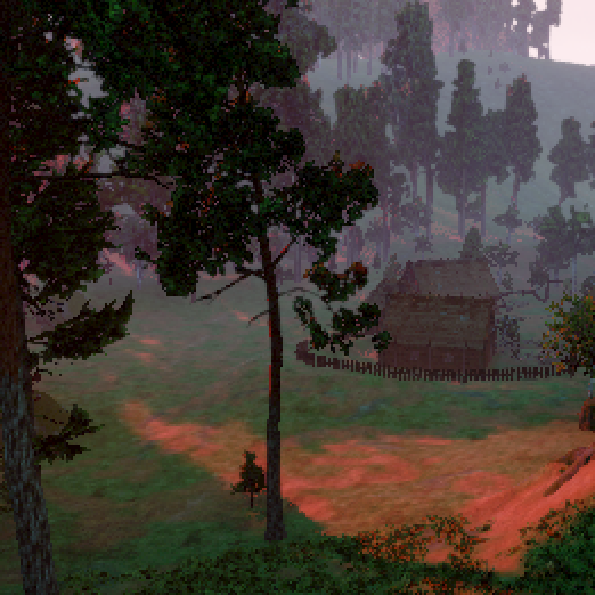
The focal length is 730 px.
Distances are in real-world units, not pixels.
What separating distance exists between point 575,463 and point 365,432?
28.1 meters

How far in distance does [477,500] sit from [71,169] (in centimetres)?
2713

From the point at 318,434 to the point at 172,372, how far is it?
24.8m

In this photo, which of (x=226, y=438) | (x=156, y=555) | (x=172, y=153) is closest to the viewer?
(x=172, y=153)

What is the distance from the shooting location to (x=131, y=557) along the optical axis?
130 feet

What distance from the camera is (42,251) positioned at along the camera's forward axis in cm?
3747

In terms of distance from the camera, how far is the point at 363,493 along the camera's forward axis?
45.2 meters

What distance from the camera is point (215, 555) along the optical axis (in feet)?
124

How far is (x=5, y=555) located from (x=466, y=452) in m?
28.5

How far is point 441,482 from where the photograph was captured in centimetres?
4424

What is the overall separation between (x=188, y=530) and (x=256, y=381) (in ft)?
96.9

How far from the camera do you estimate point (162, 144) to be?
111ft

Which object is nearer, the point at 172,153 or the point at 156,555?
the point at 172,153

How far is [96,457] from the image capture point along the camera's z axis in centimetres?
5861

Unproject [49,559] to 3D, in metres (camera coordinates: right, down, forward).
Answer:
(-9.35, 10.52, 30.98)

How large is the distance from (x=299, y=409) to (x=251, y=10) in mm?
38361

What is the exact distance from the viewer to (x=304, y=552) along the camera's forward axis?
36040 millimetres

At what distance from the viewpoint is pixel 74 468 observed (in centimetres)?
5651

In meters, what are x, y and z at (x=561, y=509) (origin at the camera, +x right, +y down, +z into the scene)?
(11.50, 9.30, 29.52)

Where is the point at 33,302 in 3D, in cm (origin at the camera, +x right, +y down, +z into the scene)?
(-1250, 48, 3998)

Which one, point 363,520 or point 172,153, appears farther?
point 363,520

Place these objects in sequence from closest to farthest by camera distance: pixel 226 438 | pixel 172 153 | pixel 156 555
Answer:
pixel 172 153
pixel 156 555
pixel 226 438
